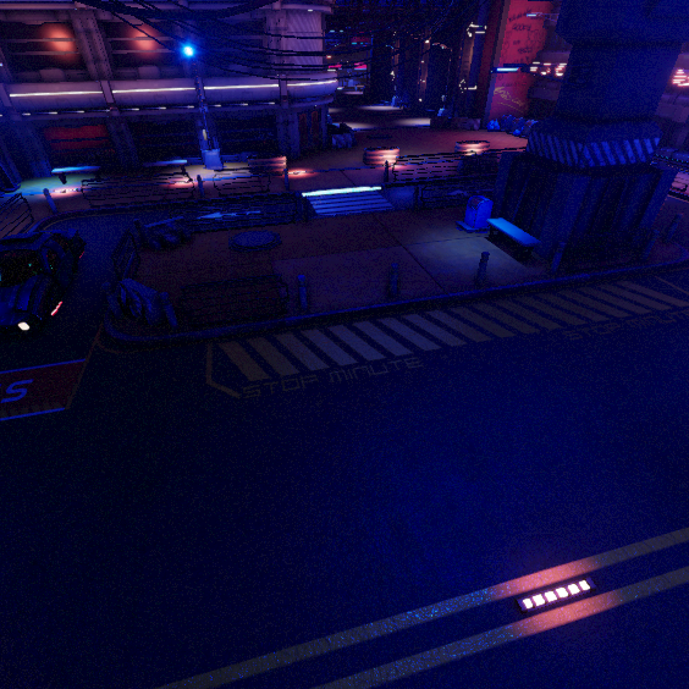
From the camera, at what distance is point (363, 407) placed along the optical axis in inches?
335

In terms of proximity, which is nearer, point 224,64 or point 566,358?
point 566,358

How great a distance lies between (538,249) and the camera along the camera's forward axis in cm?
1419

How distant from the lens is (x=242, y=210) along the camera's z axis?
1905cm

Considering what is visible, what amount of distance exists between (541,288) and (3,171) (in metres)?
27.2

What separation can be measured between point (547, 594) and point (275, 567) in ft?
12.9

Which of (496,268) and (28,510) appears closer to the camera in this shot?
(28,510)

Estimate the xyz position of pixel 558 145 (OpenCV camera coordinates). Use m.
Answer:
(7.16, -6.62, 13.26)

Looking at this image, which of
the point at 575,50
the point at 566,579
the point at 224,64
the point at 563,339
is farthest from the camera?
the point at 224,64

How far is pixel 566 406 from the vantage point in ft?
27.8

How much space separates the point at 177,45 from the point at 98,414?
77.1 feet

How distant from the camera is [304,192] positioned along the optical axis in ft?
67.8

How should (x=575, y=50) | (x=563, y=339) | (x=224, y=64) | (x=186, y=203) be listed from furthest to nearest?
1. (x=224, y=64)
2. (x=186, y=203)
3. (x=575, y=50)
4. (x=563, y=339)

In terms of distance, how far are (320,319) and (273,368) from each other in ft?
7.64

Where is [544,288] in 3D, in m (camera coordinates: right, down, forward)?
(6.38, -1.76, 12.59)

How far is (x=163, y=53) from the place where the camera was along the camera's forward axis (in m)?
22.5

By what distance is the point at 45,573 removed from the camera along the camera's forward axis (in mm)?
5806

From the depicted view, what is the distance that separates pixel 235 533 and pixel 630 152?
15.9 meters

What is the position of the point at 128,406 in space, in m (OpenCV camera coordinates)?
(-4.78, 1.38, 8.60)

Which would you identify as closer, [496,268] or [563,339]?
[563,339]

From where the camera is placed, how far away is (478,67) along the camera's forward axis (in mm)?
34159

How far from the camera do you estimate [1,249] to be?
1132cm

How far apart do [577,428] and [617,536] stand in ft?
7.48
